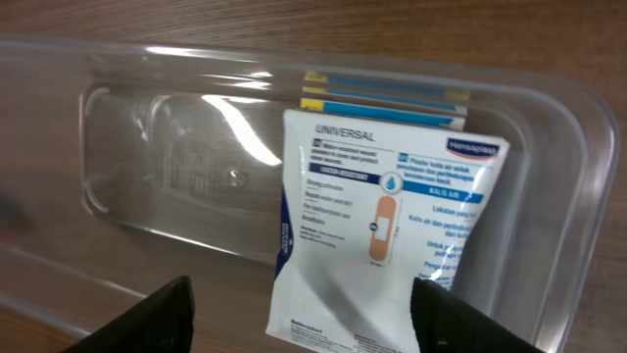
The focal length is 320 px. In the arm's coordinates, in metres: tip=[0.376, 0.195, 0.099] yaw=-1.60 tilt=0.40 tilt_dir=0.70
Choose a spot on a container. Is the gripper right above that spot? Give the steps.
Container: pixel (142, 126)
Where the gripper would land: (359, 208)
Gap right in the picture ≈ -0.165 m
Gap up in the picture ≈ 0.052 m
Picture right, in the arm's axes = (cos(yaw), sin(yaw)) = (cos(-1.60), sin(-1.60)) = (-0.029, -1.000)
Picture up, in the arm's axes = (-sin(yaw), cos(yaw)) = (1.000, -0.029)
Move = gap right * picture right + gap up * picture up = -0.165 * (-0.029, -1.000) + 0.052 * (1.000, -0.029) = (0.057, 0.163) m
New position = tip + move = (0.376, 0.195) + (0.057, 0.163) = (0.433, 0.358) m
Length of the move = sqrt(0.057^2 + 0.163^2) = 0.173 m
Lined up (within 0.02 m)? 0.173 >= 0.02, so no
